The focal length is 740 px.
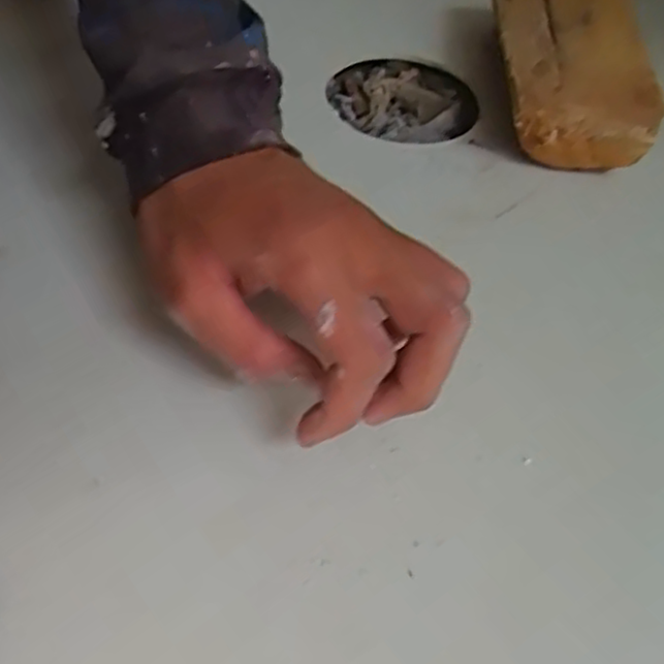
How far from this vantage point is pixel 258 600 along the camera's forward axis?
0.250 m

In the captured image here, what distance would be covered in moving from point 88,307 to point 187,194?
0.088 m

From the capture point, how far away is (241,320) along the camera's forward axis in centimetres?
25.9

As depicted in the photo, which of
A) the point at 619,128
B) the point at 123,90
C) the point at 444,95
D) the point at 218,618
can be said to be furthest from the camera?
the point at 444,95

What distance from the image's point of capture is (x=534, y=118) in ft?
1.225

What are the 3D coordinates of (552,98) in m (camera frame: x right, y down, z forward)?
(0.111, -0.118, 0.378)

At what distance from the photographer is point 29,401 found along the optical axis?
27.7cm

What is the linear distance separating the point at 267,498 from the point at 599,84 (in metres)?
0.270

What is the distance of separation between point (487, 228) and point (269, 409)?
0.166 metres

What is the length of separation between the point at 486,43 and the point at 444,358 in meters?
0.300

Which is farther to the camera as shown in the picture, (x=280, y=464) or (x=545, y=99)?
(x=545, y=99)

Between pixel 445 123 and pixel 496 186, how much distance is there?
94 millimetres

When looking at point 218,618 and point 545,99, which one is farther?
point 545,99

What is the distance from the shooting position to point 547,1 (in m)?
0.439

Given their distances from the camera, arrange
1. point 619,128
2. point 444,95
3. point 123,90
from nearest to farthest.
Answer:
1. point 123,90
2. point 619,128
3. point 444,95

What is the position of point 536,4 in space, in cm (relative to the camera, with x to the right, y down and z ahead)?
(11.9, -19.1, 43.8)

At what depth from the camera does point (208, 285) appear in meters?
0.258

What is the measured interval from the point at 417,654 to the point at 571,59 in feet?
1.025

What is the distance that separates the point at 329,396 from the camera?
24.2cm

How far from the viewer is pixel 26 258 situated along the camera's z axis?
1.084 ft

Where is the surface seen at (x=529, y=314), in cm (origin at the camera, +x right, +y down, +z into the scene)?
(10.5, -0.9, 39.6)

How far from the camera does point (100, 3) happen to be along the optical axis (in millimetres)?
276

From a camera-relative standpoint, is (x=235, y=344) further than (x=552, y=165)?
No
